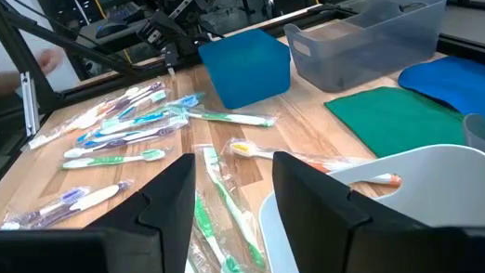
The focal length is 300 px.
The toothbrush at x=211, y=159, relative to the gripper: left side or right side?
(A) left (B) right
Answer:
A
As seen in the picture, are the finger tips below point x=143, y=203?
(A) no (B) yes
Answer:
A
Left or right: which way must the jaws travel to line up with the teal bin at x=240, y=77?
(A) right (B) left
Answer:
A
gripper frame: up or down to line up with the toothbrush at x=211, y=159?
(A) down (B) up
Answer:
A
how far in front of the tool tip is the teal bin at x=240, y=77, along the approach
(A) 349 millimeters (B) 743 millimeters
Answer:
A
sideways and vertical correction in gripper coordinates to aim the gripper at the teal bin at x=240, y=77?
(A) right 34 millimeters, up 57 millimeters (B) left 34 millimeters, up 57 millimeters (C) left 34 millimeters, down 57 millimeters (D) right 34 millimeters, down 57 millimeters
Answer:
D
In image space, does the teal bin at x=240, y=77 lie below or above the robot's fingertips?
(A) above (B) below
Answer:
A
